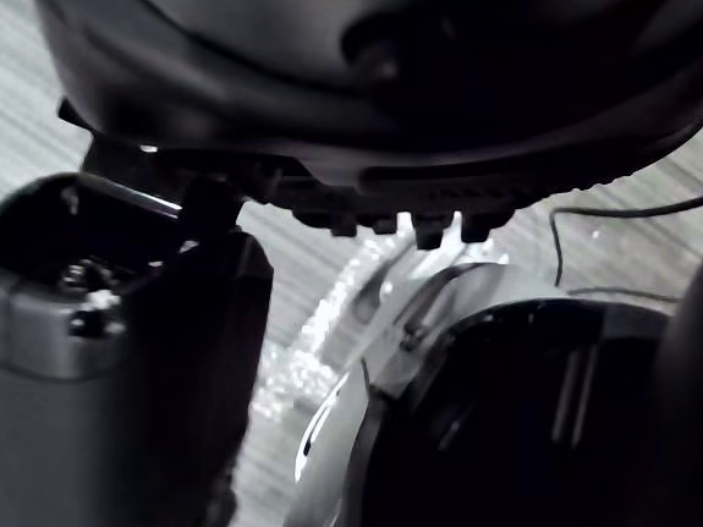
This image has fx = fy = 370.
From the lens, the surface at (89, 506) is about 80mm away.
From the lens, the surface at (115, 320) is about 54mm away.
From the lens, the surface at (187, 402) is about 68mm away.
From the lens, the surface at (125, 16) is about 39mm away.
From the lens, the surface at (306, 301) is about 687mm away.
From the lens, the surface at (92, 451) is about 73mm away.
